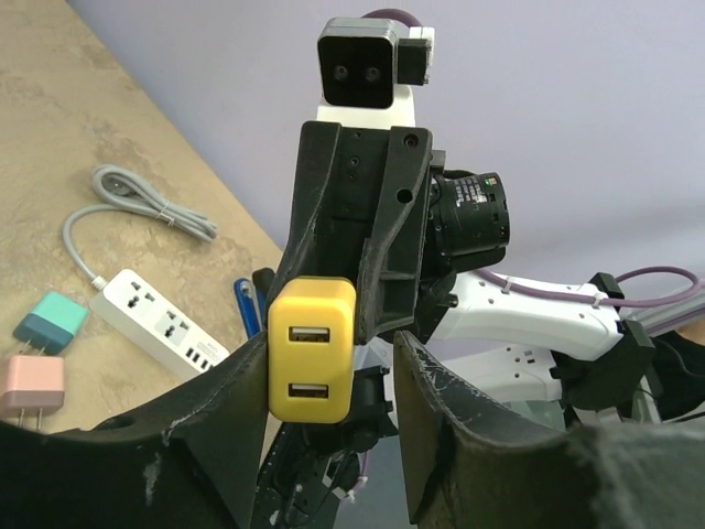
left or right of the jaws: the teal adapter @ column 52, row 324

Left

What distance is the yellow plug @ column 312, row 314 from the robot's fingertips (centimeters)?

2.8 centimeters

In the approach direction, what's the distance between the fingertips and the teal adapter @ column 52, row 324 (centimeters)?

14.1 centimeters

